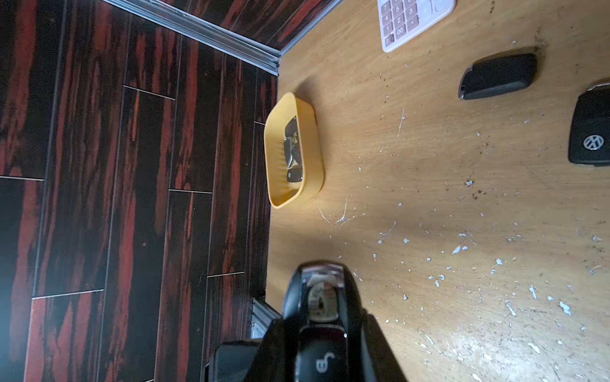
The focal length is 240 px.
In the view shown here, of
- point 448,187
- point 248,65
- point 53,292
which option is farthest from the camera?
point 248,65

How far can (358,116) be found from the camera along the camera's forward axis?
46.9 centimetres

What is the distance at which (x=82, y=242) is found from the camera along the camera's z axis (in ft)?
1.85

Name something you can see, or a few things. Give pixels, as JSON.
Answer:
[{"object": "black car key", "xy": [319, 315]}]

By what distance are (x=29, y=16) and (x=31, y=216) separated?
1.258 feet

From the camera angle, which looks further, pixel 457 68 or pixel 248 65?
pixel 248 65

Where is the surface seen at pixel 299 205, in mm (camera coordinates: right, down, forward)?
(-12, 34, 615)

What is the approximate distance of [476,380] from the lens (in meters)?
0.28

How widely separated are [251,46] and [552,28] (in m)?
0.72

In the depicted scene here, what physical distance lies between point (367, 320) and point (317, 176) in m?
0.45

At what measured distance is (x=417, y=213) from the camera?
35.4 centimetres

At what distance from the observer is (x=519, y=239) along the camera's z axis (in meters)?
0.26

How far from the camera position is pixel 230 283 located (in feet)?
2.47

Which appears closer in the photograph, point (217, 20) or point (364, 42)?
point (364, 42)

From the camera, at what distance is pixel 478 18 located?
0.997 feet

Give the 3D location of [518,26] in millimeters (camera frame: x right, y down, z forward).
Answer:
(245, -176, 269)

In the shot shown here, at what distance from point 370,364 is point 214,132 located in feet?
2.47

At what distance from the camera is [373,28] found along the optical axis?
0.45 metres
